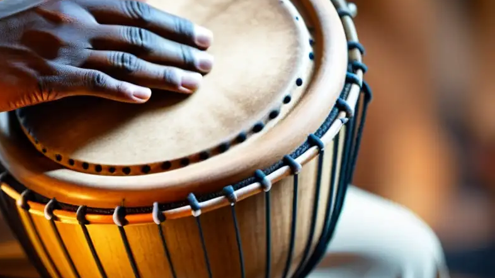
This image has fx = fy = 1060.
### depth from camera for the drum rim at (211, 201)
Report lengths in cm. No need to be exact. Write numbers in words.
Seventy-five centimetres

